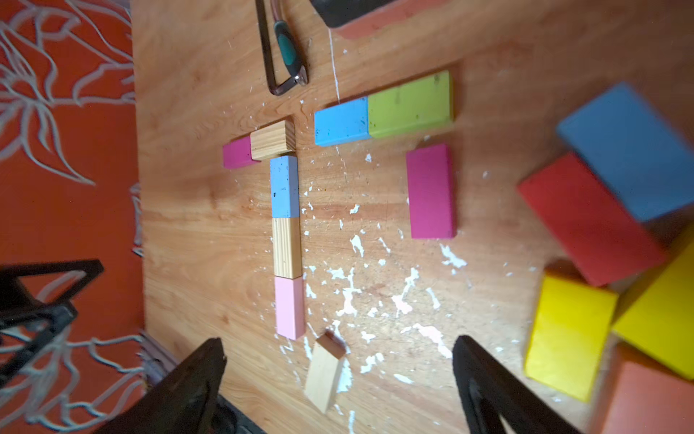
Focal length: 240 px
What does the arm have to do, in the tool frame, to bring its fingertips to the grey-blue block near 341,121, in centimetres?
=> 0.1 centimeters left, 5.9 centimeters up and 16.2 centimeters forward
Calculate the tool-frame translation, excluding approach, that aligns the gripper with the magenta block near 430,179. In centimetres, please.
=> 6.2 centimeters right and 3.1 centimeters up
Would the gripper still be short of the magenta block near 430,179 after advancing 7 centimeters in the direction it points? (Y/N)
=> Y
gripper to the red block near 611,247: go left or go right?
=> right
